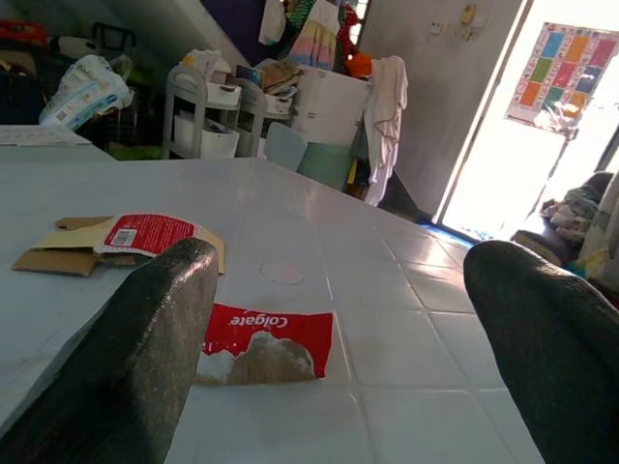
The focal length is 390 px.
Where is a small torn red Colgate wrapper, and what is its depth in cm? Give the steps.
Location: (250, 347)
Opposite edges: (262, 382), (268, 314)
Apparent span = √((268 - 262)² + (382 - 314)²) = 68 px
Physical span ≈ 4.6 cm
Depth = focal length × physical span / apparent span = 390 × 4.6 / 68 = 26.4 cm
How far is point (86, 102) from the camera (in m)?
1.61
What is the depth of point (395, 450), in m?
0.24
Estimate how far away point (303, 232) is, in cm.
54.6
